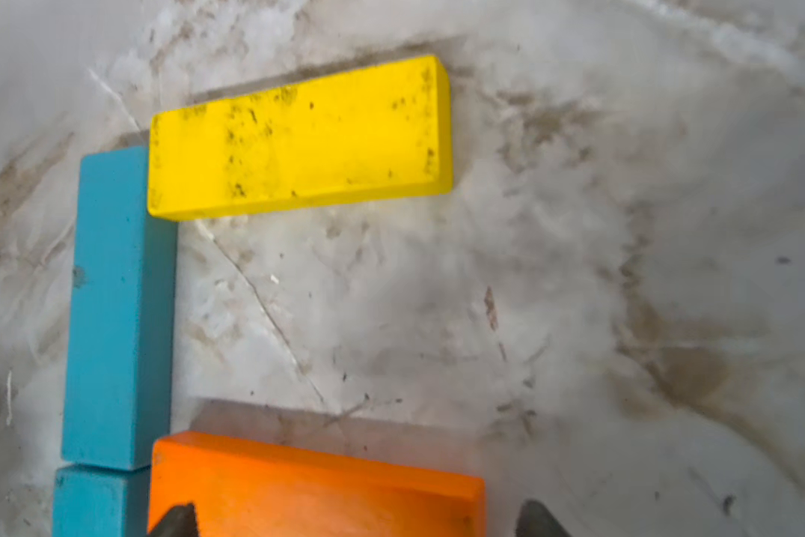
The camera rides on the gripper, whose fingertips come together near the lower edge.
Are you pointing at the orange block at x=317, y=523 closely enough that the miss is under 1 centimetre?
No
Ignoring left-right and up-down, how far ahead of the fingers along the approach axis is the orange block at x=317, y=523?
0.6 inches
